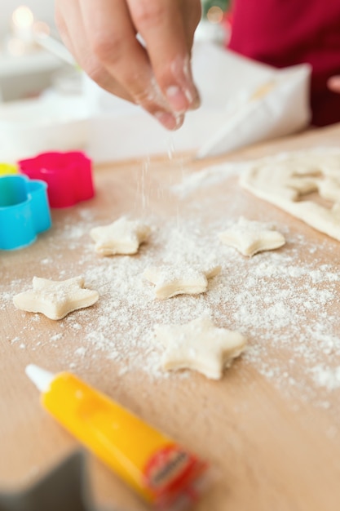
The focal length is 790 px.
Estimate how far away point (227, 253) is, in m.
0.600
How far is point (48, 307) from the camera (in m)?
0.527
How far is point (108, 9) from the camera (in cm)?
47.7
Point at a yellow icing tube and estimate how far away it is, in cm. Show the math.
Pixel: (124, 441)
Endpoints: (26, 367), (197, 498)
Apparent span = sqrt((197 - 26)**2 + (498 - 367)**2) = 215 px
Real span ~ 10.9 cm
Distance = focal length * real span / apparent span = 790 * 10.9 / 215 = 40.1 cm
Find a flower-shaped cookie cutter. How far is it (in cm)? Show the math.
Pixel: (62, 175)
Endpoints: (20, 160), (94, 190)
Apparent span = sqrt((94 - 20)**2 + (190 - 160)**2) = 80 px
Real span ~ 7.0 cm
Distance = focal length * real span / apparent span = 790 * 7.0 / 80 = 69.1 cm
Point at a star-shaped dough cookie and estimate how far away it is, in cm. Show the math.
Pixel: (199, 347)
Endpoints: (156, 338), (242, 350)
Apparent span = sqrt((242 - 156)**2 + (350 - 338)**2) = 87 px
Real span ~ 5.2 cm
Distance = focal length * real span / apparent span = 790 * 5.2 / 87 = 47.2 cm
